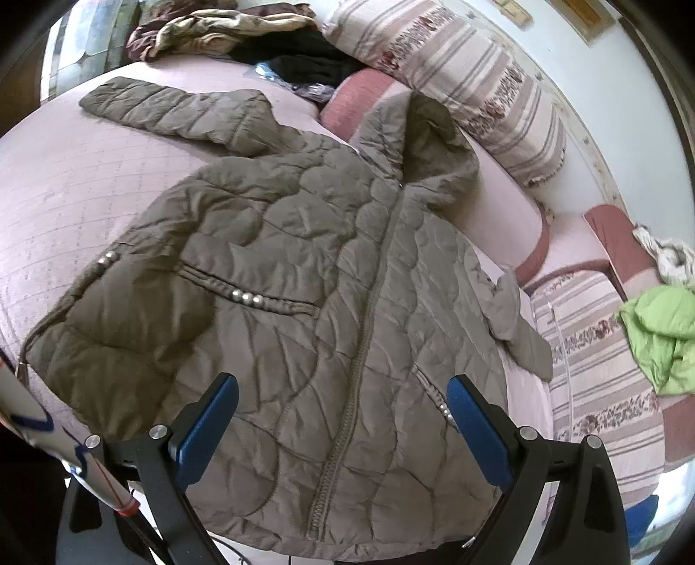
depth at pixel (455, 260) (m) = 0.483
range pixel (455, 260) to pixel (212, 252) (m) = 0.430
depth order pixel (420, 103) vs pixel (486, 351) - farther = pixel (420, 103)
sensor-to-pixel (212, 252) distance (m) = 0.211
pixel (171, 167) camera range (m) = 0.259
